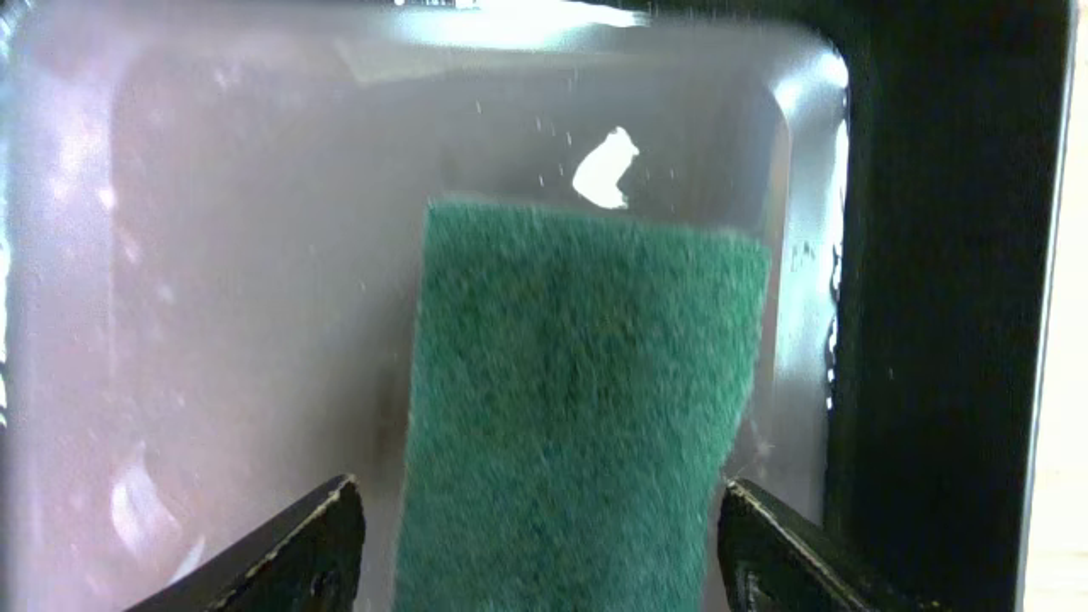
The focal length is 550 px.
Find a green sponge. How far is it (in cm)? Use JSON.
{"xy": [587, 328], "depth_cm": 8.8}
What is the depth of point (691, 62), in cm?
11.2
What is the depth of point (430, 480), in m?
0.089
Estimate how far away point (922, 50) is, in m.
0.094
